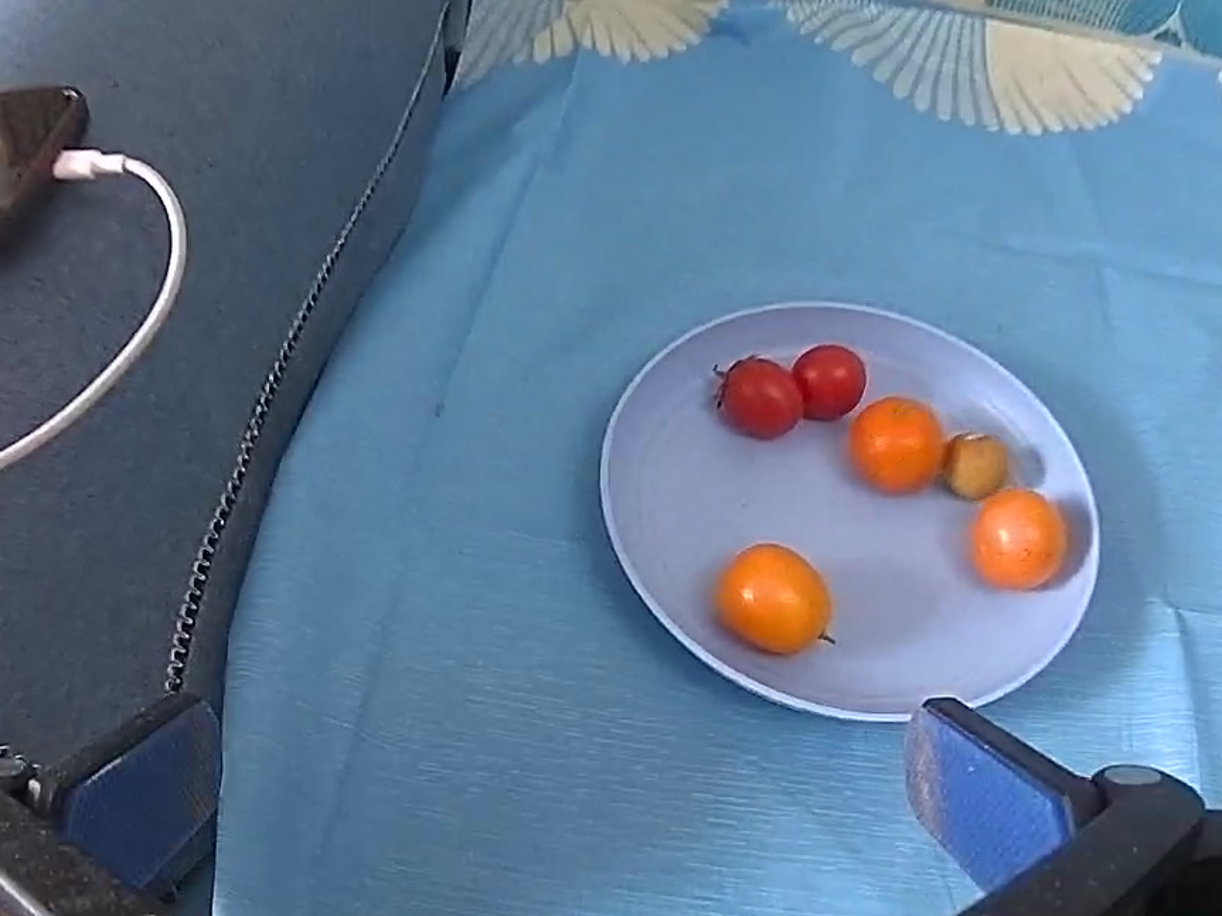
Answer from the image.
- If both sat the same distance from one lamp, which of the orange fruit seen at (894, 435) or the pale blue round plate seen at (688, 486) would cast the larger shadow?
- the pale blue round plate
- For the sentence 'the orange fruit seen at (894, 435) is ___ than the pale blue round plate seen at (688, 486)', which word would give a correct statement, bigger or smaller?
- smaller
